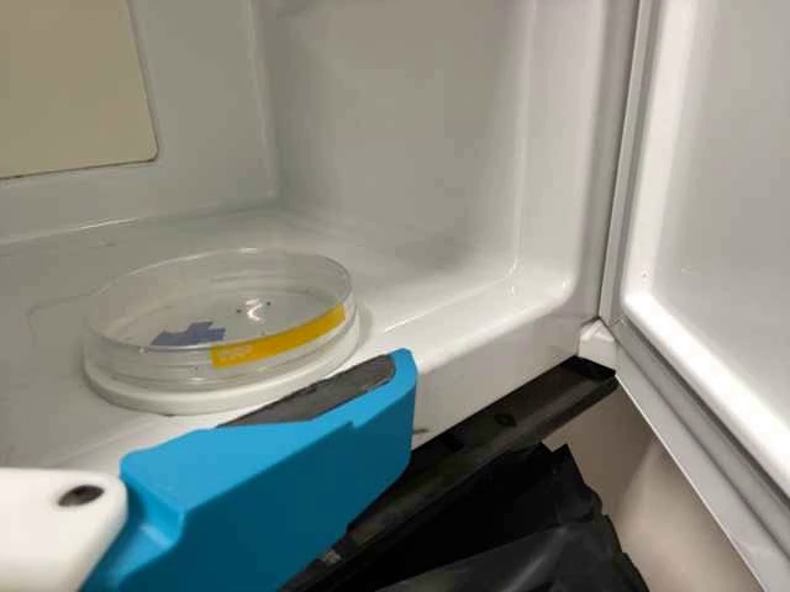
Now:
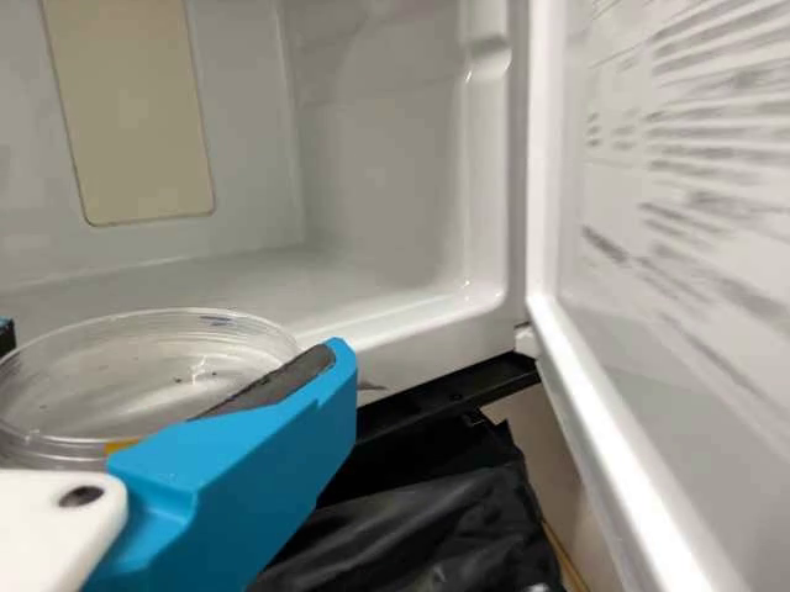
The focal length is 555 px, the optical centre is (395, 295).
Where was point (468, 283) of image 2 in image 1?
[517, 265]
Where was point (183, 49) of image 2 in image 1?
out of view
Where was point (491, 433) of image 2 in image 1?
[553, 470]
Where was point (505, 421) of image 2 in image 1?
[565, 445]
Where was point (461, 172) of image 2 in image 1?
[512, 113]
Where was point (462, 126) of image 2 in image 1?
[519, 47]
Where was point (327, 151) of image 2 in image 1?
[309, 79]
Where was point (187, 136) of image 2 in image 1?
[115, 54]
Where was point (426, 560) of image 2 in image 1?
out of view
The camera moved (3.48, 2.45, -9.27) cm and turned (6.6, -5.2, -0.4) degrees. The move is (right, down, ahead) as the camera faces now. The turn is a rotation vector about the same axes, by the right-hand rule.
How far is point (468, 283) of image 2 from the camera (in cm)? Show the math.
Match in image 1: (517, 265)
Lens distortion: small
Without the rotation = (517, 265) rotated by (-6.6, 5.2, 0.4) degrees = (571, 330)
Disparity in x = 571 − 468 = 103 px
Pixels from centre = 571 − 395 = 176 px
Depth = (focal length × move right − pixels from centre × move ahead) / disparity = (555 × 3.48 − 176 × (-9.27)) / 103 = (1931.4 − (-1631.52)) / 103 = 3562.92 / 103 = 34.6 cm
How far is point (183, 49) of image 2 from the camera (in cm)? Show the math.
Match in image 1: out of view, so can't triangulate
Estimated depth ≈ 42.4 cm
